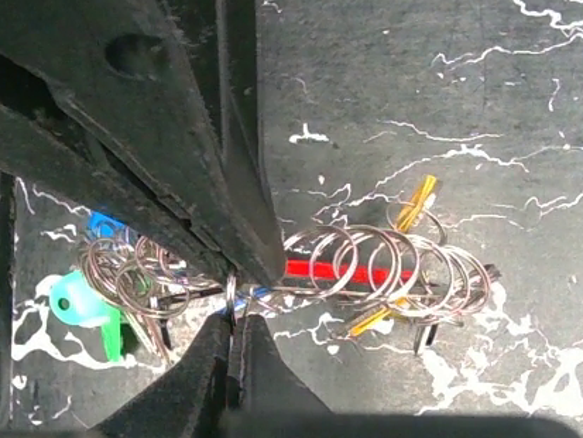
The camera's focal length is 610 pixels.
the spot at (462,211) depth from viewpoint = 26 centimeters.
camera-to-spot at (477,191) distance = 26 centimeters.
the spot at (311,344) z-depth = 26 centimeters.
